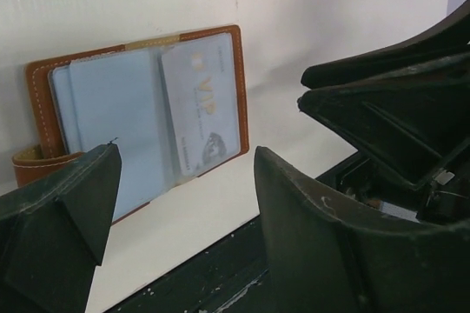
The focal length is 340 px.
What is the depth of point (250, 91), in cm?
27.9
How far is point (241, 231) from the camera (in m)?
0.304
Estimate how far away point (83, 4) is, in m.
0.181
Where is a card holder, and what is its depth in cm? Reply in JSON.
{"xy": [166, 96], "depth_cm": 21.4}
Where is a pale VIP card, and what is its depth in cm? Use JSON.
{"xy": [198, 66], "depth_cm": 22.8}
